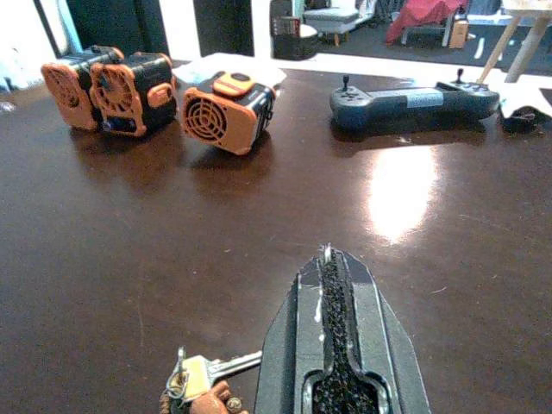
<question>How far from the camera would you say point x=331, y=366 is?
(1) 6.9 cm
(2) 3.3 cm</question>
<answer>1</answer>
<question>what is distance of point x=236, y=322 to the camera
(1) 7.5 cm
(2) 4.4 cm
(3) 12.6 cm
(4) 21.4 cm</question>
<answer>4</answer>
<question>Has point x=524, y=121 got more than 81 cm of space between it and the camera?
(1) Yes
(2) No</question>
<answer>2</answer>
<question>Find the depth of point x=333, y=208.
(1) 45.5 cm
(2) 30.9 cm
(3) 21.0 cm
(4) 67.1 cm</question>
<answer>2</answer>
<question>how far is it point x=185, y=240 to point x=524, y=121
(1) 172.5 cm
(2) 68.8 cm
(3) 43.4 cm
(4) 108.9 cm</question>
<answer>3</answer>
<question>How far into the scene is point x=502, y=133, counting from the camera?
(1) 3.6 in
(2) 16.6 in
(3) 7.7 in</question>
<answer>2</answer>
